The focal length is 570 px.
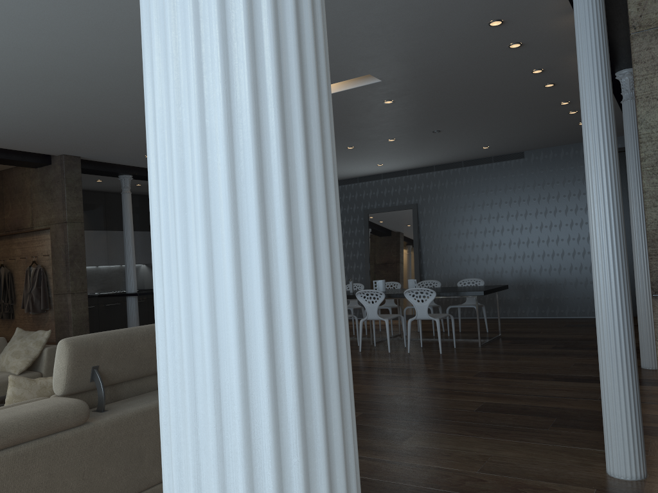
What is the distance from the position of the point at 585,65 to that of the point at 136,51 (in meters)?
3.33

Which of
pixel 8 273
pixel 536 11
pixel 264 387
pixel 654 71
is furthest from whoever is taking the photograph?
pixel 8 273

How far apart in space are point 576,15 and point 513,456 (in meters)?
2.51

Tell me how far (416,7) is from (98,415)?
335cm

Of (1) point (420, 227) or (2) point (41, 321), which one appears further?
(1) point (420, 227)

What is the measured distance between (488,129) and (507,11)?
13.4 ft

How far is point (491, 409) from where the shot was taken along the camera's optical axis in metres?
4.38

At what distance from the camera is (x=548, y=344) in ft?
23.8

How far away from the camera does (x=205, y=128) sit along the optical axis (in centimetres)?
45

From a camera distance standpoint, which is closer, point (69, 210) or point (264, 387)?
point (264, 387)

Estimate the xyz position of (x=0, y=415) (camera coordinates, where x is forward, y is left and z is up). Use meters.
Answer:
(2.20, 1.27, -0.65)

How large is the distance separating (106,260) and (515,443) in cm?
996

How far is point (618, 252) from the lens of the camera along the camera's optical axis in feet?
9.68

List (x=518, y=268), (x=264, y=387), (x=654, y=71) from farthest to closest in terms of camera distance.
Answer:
(x=518, y=268) → (x=654, y=71) → (x=264, y=387)

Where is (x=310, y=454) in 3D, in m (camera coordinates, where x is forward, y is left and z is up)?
(0.45, 0.01, -0.17)

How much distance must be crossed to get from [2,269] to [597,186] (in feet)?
29.4

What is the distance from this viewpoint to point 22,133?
682 centimetres

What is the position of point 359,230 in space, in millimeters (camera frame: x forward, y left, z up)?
(12033, -645, 346)

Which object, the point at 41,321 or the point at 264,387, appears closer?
the point at 264,387

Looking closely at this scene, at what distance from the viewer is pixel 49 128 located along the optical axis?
21.8ft

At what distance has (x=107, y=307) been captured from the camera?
36.5ft

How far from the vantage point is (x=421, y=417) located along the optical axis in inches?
169

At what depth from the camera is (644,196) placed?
216 centimetres
